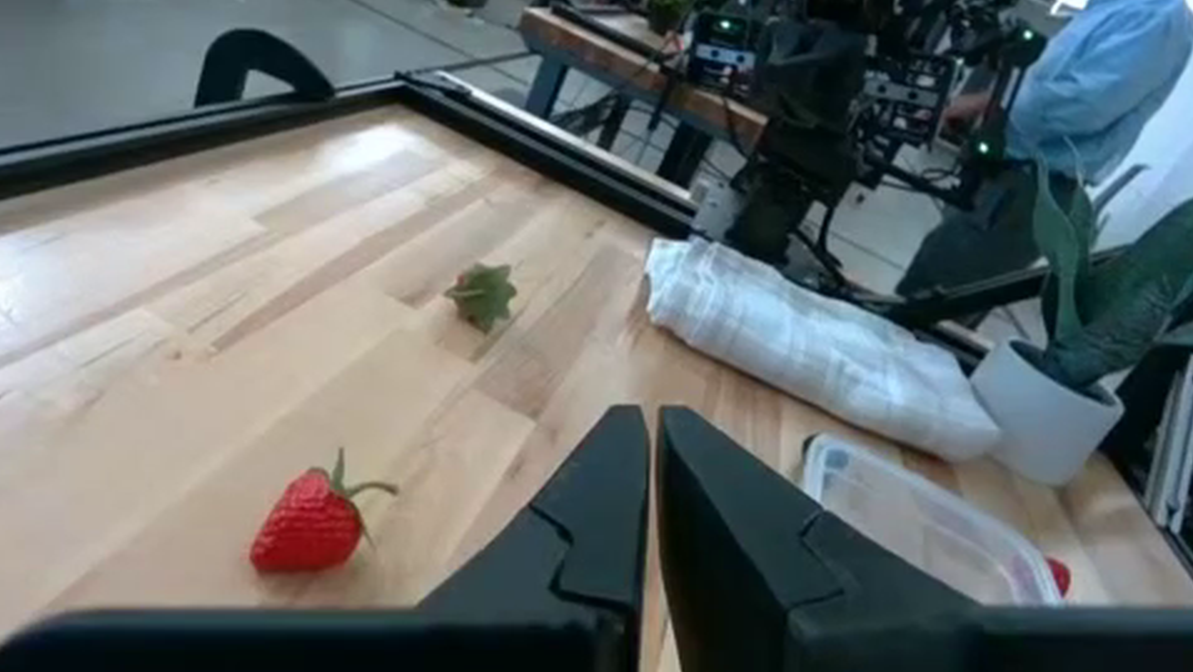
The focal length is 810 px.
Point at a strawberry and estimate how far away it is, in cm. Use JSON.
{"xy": [310, 535], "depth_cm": 27.1}
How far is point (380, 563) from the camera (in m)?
0.29
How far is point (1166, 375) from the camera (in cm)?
68.0
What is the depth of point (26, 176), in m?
0.40
